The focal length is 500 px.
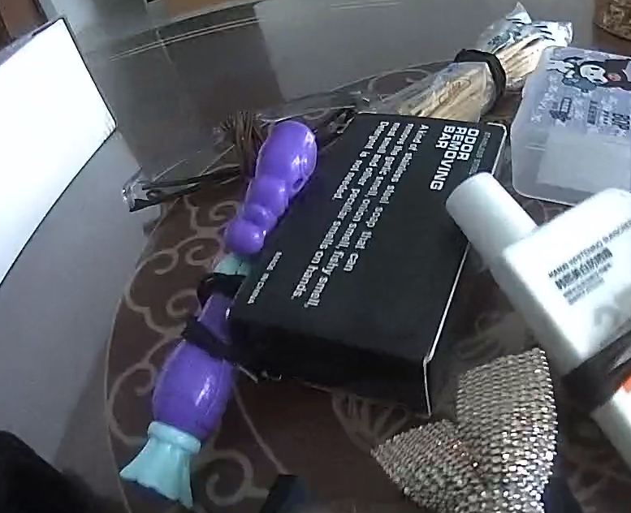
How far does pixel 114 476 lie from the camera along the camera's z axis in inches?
6.56

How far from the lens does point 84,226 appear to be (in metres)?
0.294

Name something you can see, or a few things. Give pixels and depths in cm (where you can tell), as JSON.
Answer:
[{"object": "clear case", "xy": [586, 126]}, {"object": "white sunscreen bottle", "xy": [619, 330], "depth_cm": 11.2}, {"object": "black box", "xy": [369, 256], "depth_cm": 14.7}, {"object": "purple toy", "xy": [214, 355], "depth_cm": 14.7}]

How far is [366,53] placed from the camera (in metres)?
0.344

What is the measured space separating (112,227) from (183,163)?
0.190ft

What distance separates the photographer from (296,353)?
142 millimetres

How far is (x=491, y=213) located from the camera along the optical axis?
0.426 feet

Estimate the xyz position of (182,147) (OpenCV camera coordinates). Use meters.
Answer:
(-0.089, -0.073, 0.318)

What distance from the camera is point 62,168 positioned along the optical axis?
0.335 metres

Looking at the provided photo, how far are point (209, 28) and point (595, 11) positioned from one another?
385 mm

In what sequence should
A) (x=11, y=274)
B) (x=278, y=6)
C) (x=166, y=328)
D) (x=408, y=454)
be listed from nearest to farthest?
(x=408, y=454)
(x=166, y=328)
(x=11, y=274)
(x=278, y=6)

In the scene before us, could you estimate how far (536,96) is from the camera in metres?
0.192

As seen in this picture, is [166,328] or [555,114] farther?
[166,328]

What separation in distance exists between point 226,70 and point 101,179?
13.9 centimetres

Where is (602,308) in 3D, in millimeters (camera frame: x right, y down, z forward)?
(74, 11, 115)

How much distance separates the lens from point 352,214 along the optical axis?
0.161 metres

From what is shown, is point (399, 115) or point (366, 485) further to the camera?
point (399, 115)

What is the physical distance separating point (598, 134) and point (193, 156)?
0.228m
